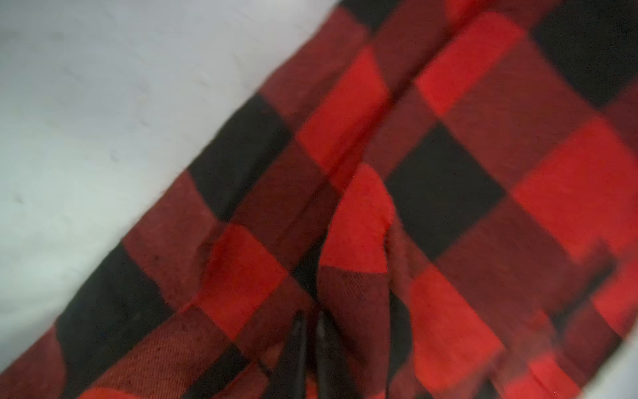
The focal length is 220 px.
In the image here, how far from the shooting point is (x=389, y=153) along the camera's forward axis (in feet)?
0.312

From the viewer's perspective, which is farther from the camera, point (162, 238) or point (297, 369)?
point (162, 238)

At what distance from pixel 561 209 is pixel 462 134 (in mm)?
45

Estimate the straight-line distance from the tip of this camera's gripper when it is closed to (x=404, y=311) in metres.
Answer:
0.040

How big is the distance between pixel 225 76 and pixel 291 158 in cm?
4.3

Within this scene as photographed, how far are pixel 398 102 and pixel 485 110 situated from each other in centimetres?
3.3

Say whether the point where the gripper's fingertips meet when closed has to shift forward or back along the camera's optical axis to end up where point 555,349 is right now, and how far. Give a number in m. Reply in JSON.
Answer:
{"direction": "forward", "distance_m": 0.023}

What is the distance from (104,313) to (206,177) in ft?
0.232

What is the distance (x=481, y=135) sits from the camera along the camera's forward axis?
8.8cm

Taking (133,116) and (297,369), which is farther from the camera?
(133,116)

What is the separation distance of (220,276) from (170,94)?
0.252 feet

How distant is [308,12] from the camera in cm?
9.6

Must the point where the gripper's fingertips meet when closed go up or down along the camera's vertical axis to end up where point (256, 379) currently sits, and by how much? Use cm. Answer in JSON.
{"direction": "down", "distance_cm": 2.1}

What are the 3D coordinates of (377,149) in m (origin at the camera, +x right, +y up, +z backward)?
(0.027, 0.019, -0.096)

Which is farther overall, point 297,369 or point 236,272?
point 236,272

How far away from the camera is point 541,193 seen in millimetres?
86

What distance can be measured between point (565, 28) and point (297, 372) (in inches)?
5.70

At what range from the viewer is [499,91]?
0.087 metres

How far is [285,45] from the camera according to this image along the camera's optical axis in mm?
97

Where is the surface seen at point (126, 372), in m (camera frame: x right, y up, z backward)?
(-0.078, -0.068, -0.092)

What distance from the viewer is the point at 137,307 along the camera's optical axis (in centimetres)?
9.8

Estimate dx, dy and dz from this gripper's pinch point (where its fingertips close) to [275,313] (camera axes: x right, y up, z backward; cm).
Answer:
(-1.7, 0.1, -0.7)

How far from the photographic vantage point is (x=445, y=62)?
89mm

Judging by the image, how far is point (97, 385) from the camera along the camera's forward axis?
9.1 cm

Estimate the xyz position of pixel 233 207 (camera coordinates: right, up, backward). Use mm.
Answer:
(-37, -5, -100)
